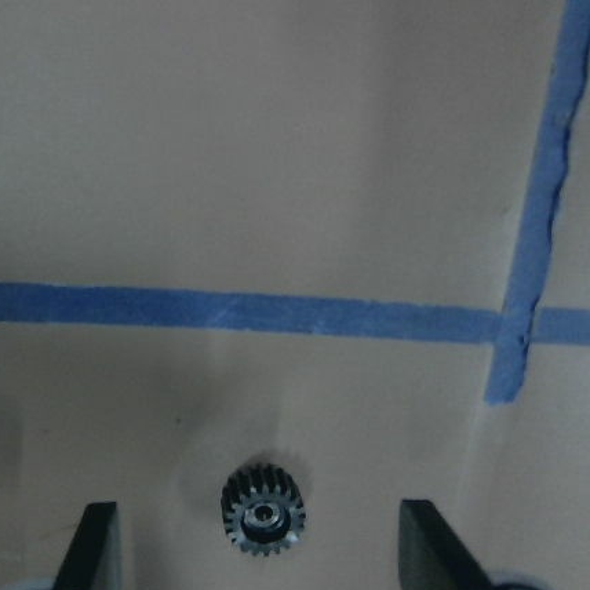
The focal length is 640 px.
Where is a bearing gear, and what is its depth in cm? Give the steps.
Position in the image: (263, 510)
Endpoints: (224, 519), (301, 500)
Span in pixels = √((301 − 224)² + (519 − 500)²) = 79 px
Real span ≈ 2.3 cm
Depth = focal length × real span ÷ span in pixels = 640 × 2.3 ÷ 79 = 18.6 cm
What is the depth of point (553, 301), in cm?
18.0
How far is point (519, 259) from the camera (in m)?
0.176
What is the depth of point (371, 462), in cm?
19.0
